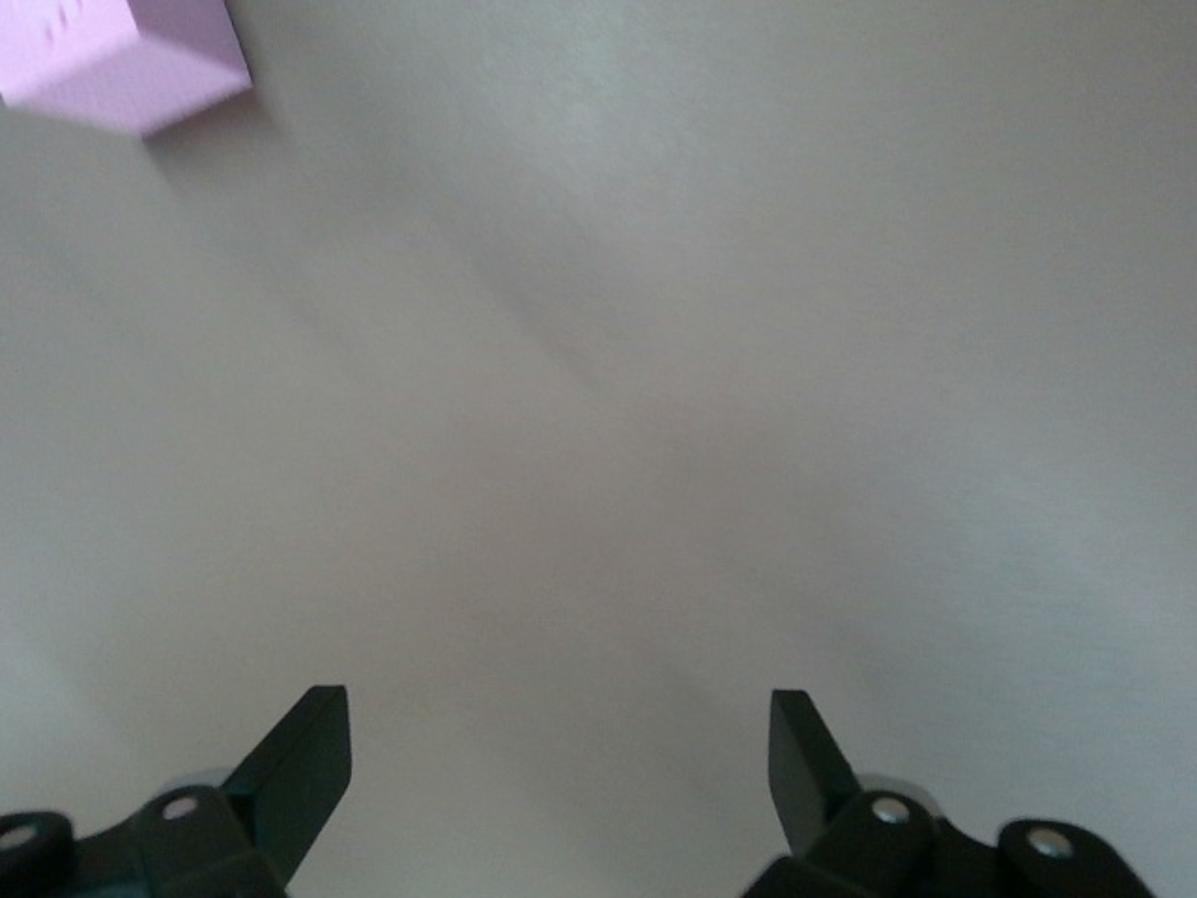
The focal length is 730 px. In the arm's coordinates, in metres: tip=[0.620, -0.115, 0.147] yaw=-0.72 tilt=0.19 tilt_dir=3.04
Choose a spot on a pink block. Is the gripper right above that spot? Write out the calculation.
Pink block: pixel (135, 66)
Spot straight below the gripper: (634, 531)
Gap right in the image ≈ -0.174 m
Gap up in the image ≈ 0.184 m
Image right, in the arm's axes = (cos(yaw), sin(yaw)) = (cos(-0.72), sin(-0.72)) = (0.752, -0.659)
Image up, in the arm's axes = (-sin(yaw), cos(yaw)) = (0.659, 0.752)
Move = gap right × image right + gap up × image up = -0.174 × (0.752, -0.659) + 0.184 × (0.659, 0.752) = (-0.010, 0.253) m
Target = tip + move = (0.620, -0.115) + (-0.010, 0.253) = (0.610, 0.138) m
Distance to move = √((-0.010)² + 0.253²) = 0.253 m
Lined up (within 0.02 m)? 0.253 ≥ 0.02, so no
